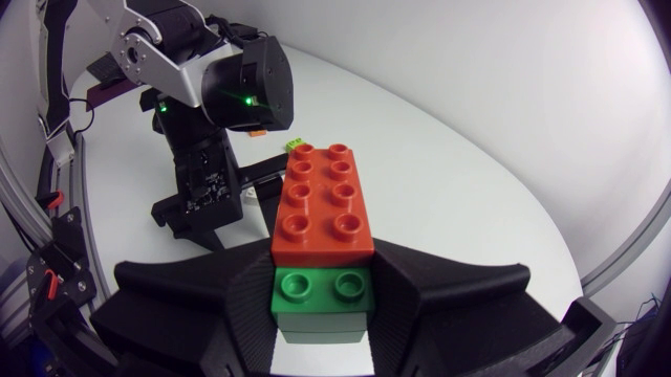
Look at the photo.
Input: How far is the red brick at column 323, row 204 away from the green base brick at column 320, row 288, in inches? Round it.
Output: 1
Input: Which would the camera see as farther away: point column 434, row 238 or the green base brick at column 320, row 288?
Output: point column 434, row 238
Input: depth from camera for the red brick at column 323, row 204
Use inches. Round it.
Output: 3
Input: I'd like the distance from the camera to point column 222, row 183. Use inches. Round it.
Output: 7
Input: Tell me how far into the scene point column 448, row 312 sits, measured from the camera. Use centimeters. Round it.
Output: 4
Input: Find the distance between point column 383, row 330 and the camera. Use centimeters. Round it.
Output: 6
